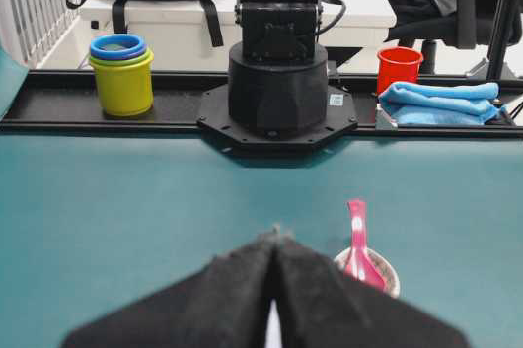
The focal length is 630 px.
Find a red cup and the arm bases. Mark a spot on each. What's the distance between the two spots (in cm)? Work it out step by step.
Red cup: at (400, 66), depth ≈ 66.2 cm
Arm bases: at (277, 80), depth ≈ 55.7 cm
Offset in the image plane ≈ 13.6 cm
Depth offset = 66.2 - 55.7 = 10.5 cm
Total distance = √(offset in the image plane² + depth offset²) = √(13.6² + 10.5²) = 17.2 cm
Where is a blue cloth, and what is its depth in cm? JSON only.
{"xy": [439, 104], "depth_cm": 63.7}
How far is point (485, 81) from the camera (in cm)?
71.2
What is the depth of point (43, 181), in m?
0.556
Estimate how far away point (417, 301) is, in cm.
42.2
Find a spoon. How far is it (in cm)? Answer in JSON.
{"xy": [360, 248], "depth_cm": 45.0}
